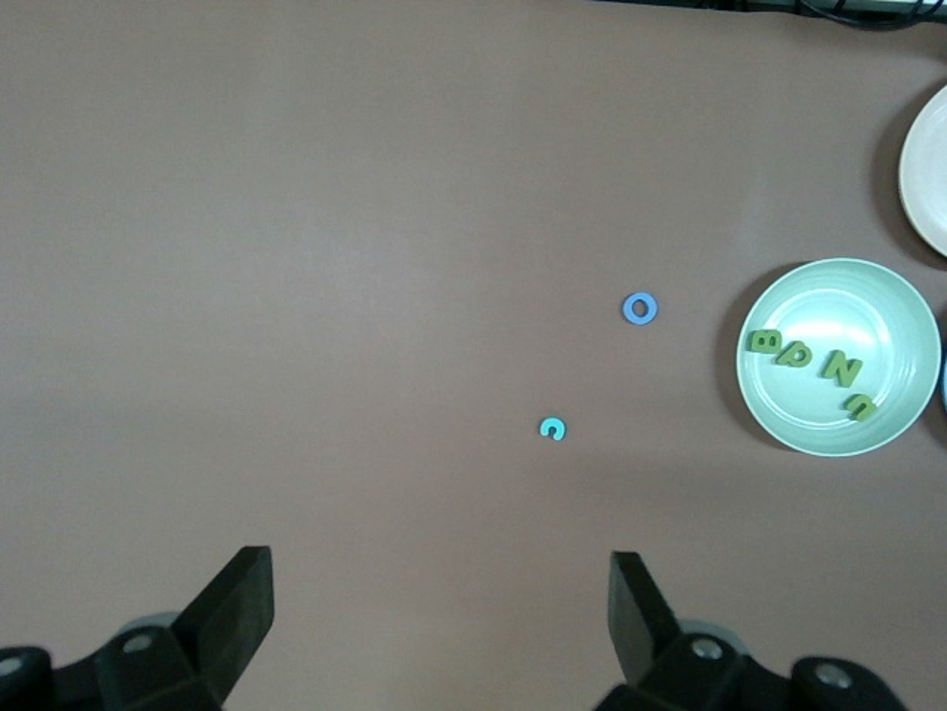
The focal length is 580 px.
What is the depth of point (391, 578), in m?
0.63
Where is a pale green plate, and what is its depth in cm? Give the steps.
Position in the image: (853, 307)
Edges: (838, 259), (838, 455)
Apparent size = 455 - 259 = 196 px
Real size ≈ 19.8 cm
Depth = focal length · real size / apparent size = 580 · 19.8 / 196 = 58.6 cm
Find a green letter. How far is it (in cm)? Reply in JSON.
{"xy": [839, 369], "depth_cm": 58.5}
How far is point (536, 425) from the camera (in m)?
0.61
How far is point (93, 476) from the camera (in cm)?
63.9
